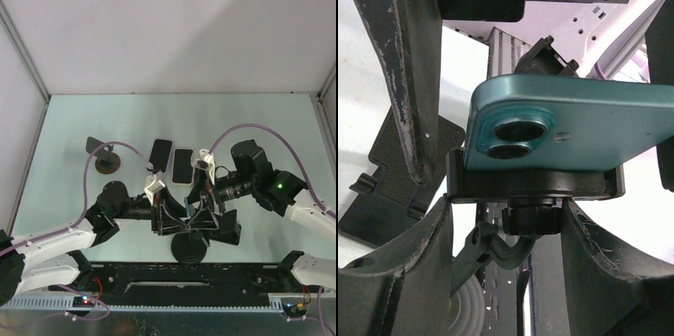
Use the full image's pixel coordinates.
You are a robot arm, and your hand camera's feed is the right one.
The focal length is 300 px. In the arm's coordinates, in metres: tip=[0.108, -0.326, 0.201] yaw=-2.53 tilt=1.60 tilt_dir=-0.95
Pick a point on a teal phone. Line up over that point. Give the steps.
Teal phone: at (583, 122)
Going straight down, the gripper lands at: (421, 310)
Offset right in the image ≈ -0.011 m, ignoring height (the point only appears right of the landing spot because of the viewpoint)
Offset up in the image ≈ -0.018 m, ignoring height (the point only appears above the landing spot because of the viewpoint)
Image right, in the arm's axes = (cos(yaw), sin(yaw)) = (cos(-2.53), sin(-2.53)) = (-0.819, -0.574)
Image up, in the arm's axes = (-sin(yaw), cos(yaw)) = (0.574, -0.819)
Move = offset right * image right + offset up * image up = -0.011 * (-0.819, -0.574) + (-0.018) * (0.574, -0.819) = (-0.001, 0.021) m
Target = tip + move = (0.108, -0.326) + (-0.001, 0.021) = (0.107, -0.305) m
Length of the move = sqrt((-0.001)^2 + 0.021^2) = 0.021 m
Lined up before the move (within 0.02 m)? 0.021 >= 0.02, so no
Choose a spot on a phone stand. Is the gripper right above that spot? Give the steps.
Phone stand: at (534, 185)
Going straight down, the gripper lands at: (421, 310)
Offset right in the image ≈ -0.006 m, ignoring height (the point only appears right of the landing spot because of the viewpoint)
Offset up in the image ≈ -0.012 m, ignoring height (the point only appears above the landing spot because of the viewpoint)
Image right, in the arm's axes = (cos(yaw), sin(yaw)) = (cos(-2.53), sin(-2.53)) = (-0.819, -0.574)
Image up, in the arm's axes = (-sin(yaw), cos(yaw)) = (0.574, -0.819)
Move = offset right * image right + offset up * image up = -0.006 * (-0.819, -0.574) + (-0.012) * (0.574, -0.819) = (-0.002, 0.013) m
Target = tip + move = (0.108, -0.326) + (-0.002, 0.013) = (0.106, -0.313) m
Length of the move = sqrt((-0.002)^2 + 0.013^2) = 0.013 m
Lined up (within 0.02 m)? 0.013 < 0.02, so yes
